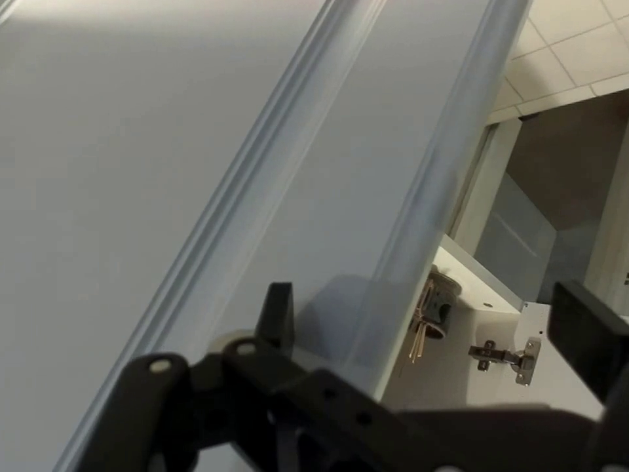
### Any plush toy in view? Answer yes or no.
no

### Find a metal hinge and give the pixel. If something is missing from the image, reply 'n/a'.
(513, 359)

